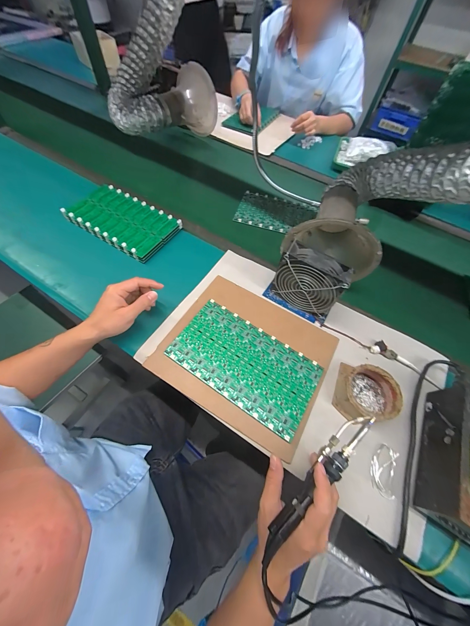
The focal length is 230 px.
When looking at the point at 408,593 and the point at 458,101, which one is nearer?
the point at 458,101

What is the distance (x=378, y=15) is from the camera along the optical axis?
1.44 metres

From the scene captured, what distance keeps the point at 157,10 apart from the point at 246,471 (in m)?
1.18

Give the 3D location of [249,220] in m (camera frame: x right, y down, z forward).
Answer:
(0.038, -0.249, 0.607)

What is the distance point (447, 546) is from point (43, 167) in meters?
1.18

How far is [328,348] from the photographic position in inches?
17.02

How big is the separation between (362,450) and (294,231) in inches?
14.50

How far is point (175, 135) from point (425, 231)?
86.8cm

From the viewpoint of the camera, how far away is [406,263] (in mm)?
600

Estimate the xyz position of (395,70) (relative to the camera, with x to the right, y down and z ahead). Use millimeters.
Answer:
(1039, -1568, 1463)

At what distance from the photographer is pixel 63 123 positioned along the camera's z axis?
0.81 metres

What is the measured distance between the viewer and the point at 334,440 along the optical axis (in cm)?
29.9

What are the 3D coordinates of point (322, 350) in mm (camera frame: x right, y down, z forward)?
(167, 72, 431)

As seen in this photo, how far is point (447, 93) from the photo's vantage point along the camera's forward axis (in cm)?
47.7

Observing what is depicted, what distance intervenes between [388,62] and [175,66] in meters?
1.65

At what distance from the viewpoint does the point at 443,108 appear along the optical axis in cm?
49.4

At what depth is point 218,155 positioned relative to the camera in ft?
2.51

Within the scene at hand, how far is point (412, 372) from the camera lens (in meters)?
0.41

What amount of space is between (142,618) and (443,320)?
2.204 feet

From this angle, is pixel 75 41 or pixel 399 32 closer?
pixel 75 41

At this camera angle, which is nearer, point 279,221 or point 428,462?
point 428,462

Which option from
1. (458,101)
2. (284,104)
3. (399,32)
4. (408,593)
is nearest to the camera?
(458,101)

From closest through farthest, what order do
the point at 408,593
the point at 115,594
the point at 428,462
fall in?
the point at 115,594, the point at 428,462, the point at 408,593
